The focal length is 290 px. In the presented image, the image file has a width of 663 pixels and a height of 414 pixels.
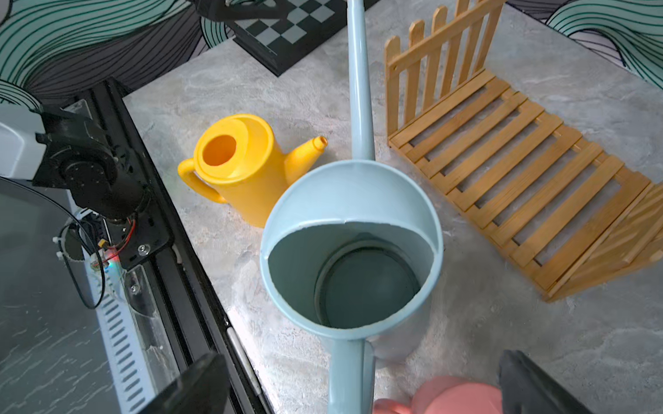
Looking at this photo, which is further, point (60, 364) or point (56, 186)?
point (60, 364)

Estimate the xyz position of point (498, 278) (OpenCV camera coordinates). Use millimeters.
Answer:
(203, 81, 342)

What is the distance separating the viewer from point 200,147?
34.4 cm

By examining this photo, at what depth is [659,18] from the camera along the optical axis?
1.276 feet

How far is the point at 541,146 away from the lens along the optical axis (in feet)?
1.274

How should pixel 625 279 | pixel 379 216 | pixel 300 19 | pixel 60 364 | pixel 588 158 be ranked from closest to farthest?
1. pixel 379 216
2. pixel 625 279
3. pixel 588 158
4. pixel 60 364
5. pixel 300 19

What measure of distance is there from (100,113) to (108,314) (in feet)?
1.188

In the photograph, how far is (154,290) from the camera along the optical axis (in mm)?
411

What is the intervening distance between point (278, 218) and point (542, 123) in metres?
0.412

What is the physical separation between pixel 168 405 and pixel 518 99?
1.663 ft

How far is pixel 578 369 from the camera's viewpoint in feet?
0.967

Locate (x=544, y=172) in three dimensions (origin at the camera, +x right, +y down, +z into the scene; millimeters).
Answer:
(285, -44, 368)

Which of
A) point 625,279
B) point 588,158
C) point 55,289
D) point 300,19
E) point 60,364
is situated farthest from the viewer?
point 300,19

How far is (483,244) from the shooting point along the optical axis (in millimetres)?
360

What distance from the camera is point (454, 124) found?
0.416m

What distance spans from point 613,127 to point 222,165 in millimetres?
530

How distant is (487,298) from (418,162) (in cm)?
18.3

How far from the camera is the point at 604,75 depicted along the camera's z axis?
42.5 centimetres

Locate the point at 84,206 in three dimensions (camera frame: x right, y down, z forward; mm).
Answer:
(-307, -2, 398)

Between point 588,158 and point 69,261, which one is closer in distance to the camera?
point 588,158

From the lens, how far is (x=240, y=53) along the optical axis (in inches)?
22.61

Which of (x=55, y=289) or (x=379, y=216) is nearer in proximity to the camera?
(x=379, y=216)

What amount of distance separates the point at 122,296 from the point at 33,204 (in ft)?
0.780
